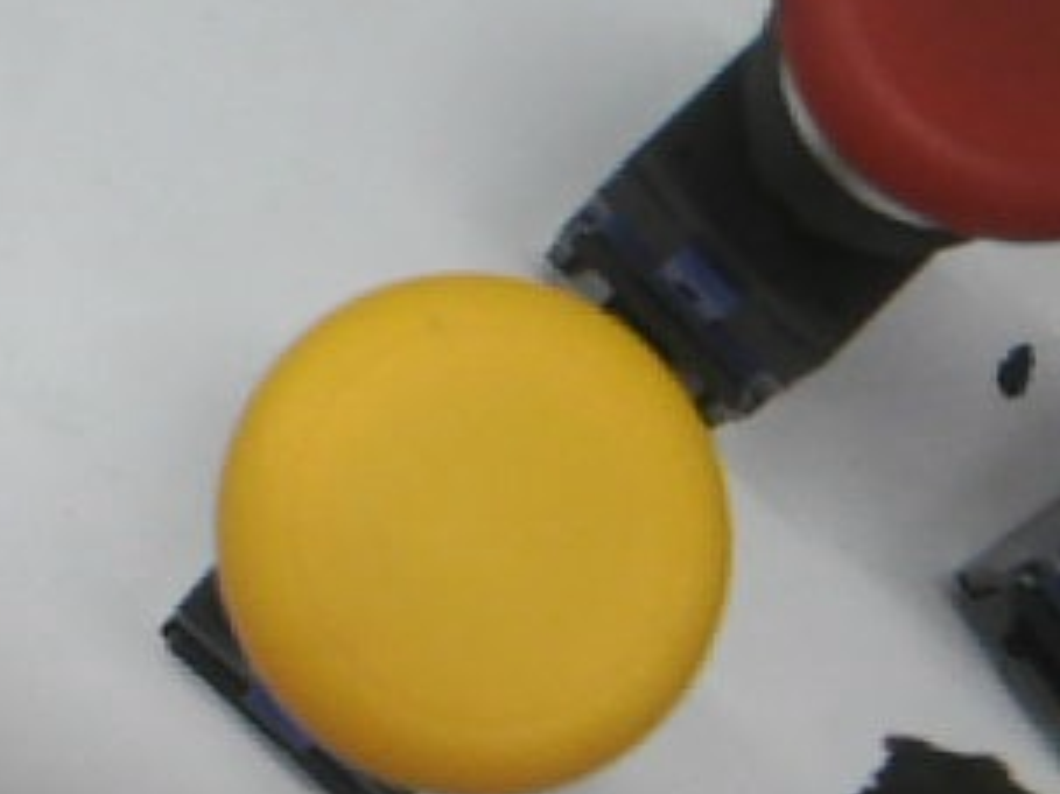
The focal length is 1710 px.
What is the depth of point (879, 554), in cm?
20.7
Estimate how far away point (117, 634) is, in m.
0.195
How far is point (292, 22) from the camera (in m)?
0.210
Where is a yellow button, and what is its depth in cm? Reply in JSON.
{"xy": [470, 494], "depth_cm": 12.4}
